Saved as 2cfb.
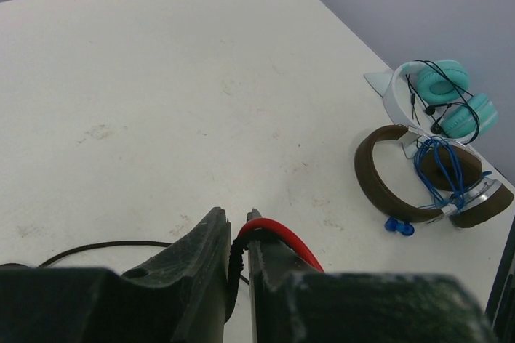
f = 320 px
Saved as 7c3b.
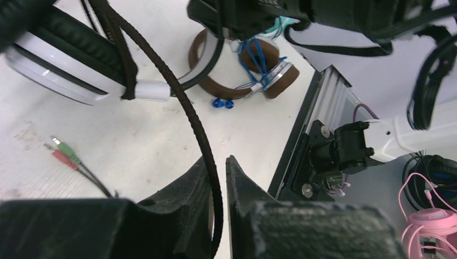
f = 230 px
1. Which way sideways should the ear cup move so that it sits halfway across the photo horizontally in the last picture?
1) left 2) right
2
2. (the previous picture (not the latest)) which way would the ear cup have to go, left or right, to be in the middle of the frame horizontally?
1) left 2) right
1
